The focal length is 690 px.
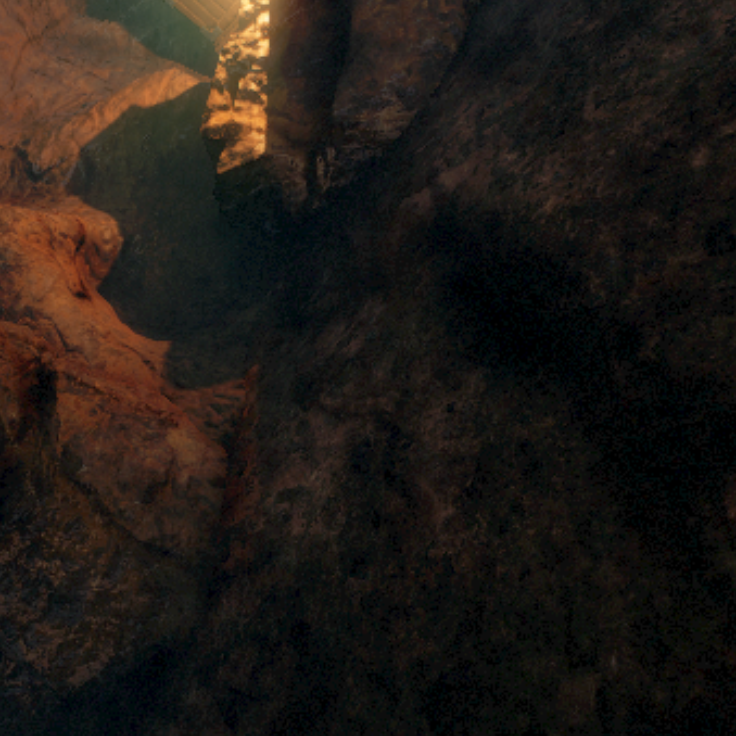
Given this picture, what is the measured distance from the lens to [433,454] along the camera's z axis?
3.65 meters

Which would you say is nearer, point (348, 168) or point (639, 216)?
point (639, 216)

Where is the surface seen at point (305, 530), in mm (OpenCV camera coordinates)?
(-379, 944, 3940)

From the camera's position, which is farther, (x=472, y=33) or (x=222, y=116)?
(x=222, y=116)

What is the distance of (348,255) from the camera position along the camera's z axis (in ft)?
17.5

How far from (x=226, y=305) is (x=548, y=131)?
3.18 metres

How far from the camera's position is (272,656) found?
3.61m

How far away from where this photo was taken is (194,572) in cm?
417

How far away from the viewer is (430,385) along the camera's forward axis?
12.9 ft

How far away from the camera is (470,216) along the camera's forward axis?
172 inches

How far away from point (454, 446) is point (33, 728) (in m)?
3.80

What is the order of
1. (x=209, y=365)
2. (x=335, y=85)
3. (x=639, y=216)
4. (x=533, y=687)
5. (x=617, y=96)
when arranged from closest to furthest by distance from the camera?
(x=533, y=687), (x=639, y=216), (x=617, y=96), (x=209, y=365), (x=335, y=85)

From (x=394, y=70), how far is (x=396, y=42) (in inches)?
11.4

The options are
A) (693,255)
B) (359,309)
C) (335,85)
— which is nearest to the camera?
(693,255)

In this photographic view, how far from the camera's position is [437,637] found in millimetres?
3061

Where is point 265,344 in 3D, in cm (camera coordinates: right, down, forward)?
(-83, -18, 545)

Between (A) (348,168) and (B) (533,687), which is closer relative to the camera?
(B) (533,687)

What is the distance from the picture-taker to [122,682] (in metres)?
4.18

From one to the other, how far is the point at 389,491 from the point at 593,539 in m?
1.17

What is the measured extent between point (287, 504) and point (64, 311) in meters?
2.51

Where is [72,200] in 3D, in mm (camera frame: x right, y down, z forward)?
(-3128, -1759, 7020)

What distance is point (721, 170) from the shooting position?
322cm

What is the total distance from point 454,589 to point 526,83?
3222mm
